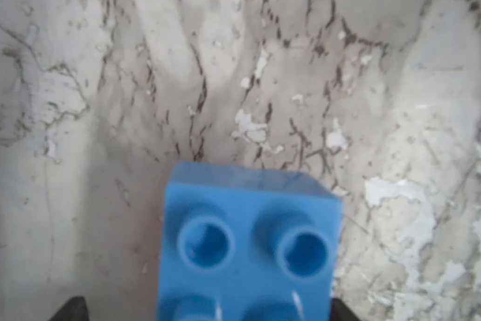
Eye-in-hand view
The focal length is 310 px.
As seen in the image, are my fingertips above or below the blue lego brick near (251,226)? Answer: The fingertips appear below the blue lego brick near (251,226) in the image.
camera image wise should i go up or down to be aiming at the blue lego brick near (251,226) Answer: Going by the hand-eye camera, the hand must shift toward the blue lego brick near (251,226) up.
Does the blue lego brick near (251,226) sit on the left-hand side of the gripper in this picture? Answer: no
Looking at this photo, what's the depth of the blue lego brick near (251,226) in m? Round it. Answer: The blue lego brick near (251,226) lies at roughly 0.07 meters from the camera.
